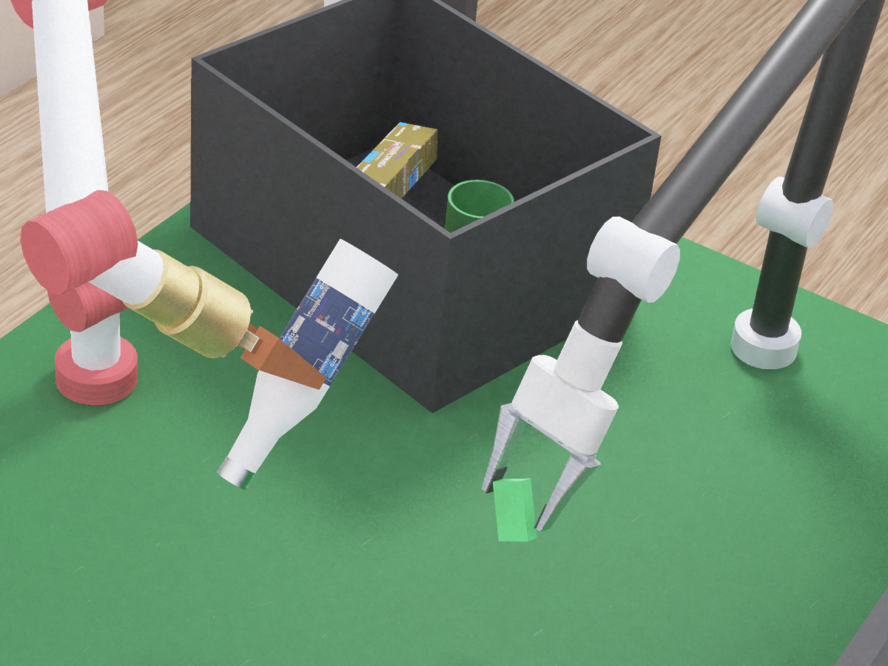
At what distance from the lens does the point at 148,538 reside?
1943mm

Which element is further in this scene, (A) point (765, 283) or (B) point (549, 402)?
(A) point (765, 283)

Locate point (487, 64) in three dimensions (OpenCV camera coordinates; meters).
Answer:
(0.048, -0.297, 2.299)

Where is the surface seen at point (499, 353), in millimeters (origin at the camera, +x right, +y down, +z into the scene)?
(58, 21, 2146)

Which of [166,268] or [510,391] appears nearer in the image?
[166,268]

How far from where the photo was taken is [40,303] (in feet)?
10.723

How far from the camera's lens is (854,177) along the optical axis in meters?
3.734

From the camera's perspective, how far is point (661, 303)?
2.289 m

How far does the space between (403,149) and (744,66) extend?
6.086ft

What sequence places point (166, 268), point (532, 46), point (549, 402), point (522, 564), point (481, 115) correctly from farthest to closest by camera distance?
point (532, 46) > point (481, 115) > point (522, 564) > point (549, 402) > point (166, 268)

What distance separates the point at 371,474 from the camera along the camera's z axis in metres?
2.036

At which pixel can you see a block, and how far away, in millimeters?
(514, 510), 1841 millimeters

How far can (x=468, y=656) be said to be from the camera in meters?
1.861

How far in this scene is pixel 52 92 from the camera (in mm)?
1726

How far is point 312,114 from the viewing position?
7.760 ft

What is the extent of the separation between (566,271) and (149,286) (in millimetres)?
609

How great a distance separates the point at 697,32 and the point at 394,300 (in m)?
2.151

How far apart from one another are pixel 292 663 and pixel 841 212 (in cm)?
205.1
